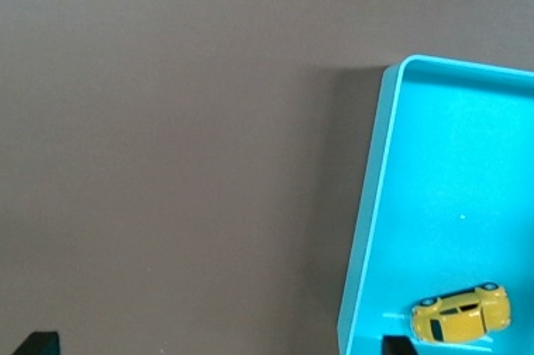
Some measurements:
- How much further along its pointing direction must the tool tip go to reach the level of the bin at [367, 217]? Answer in a sentence.
- In the gripper's forward direction, the gap from the tips to the bin at [367, 217] measures 34.2 cm.
- Side of the bin at [367, 217] with respect to the end effector: left or right? Answer in a sentence.
- To line up with the bin at [367, 217], the gripper must shift right.
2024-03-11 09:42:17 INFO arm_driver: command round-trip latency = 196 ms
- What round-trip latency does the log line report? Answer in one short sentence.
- The reported round-trip latency is 196 ms.
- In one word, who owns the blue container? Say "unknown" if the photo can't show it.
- Unknown
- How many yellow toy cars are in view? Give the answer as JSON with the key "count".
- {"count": 1}
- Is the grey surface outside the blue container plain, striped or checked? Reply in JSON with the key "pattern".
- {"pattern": "plain"}
